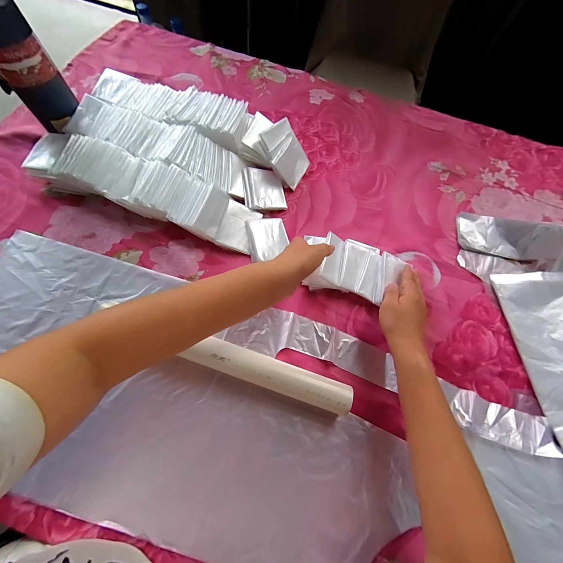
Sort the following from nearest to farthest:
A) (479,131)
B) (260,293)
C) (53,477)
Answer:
(260,293) < (53,477) < (479,131)

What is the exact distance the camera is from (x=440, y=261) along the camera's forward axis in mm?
453

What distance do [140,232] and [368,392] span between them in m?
0.45

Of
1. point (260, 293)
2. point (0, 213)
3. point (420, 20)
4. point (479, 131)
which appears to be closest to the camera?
point (260, 293)

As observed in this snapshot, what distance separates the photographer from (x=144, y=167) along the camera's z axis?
429mm

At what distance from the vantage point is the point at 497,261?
0.46m

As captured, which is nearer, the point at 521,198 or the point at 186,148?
the point at 186,148

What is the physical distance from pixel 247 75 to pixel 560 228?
0.70 m

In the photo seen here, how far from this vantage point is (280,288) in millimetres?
290

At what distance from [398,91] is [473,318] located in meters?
0.82

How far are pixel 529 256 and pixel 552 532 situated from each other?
39.9 centimetres

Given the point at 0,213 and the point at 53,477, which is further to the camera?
the point at 0,213

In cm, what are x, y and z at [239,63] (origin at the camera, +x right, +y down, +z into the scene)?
(-10.1, -52.3, 60.8)

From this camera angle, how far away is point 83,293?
0.39 m

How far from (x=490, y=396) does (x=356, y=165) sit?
46.5 centimetres

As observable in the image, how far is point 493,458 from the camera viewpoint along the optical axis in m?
0.34

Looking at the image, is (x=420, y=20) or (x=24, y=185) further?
(x=420, y=20)

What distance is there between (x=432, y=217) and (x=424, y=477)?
0.42 metres

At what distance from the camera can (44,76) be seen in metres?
0.40

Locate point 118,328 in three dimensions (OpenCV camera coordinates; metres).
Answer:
(-0.132, 0.038, 0.205)

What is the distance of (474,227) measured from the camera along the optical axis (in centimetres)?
47.3

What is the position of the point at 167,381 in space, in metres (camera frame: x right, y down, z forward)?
(-0.159, 0.140, 0.354)

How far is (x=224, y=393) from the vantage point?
0.35 meters
